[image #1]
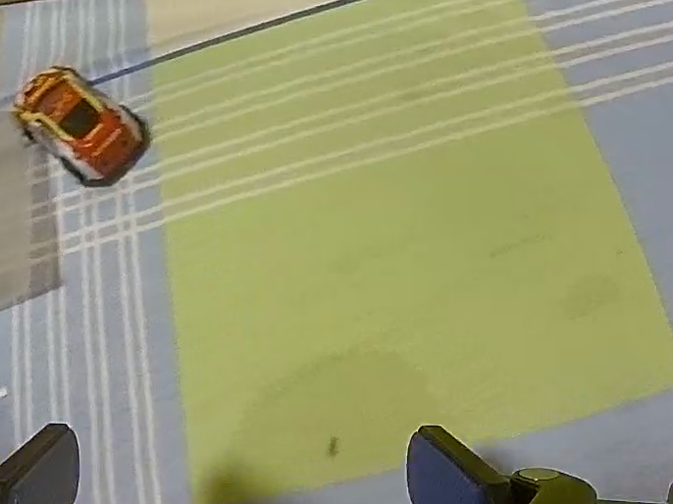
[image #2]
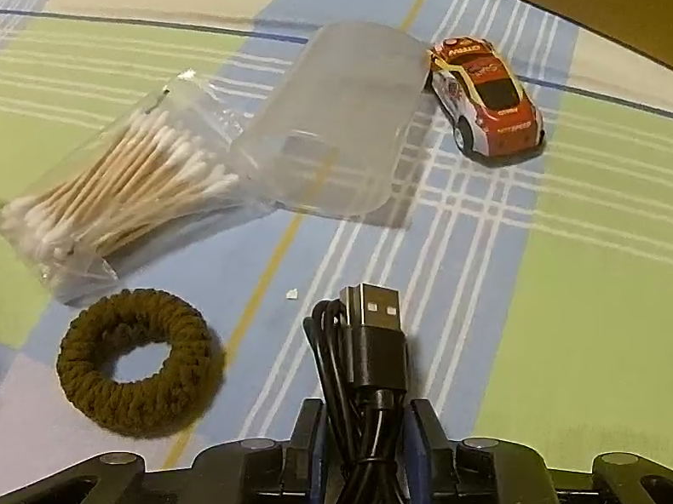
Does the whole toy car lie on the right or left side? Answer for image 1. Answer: Left
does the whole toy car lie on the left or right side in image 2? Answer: Right
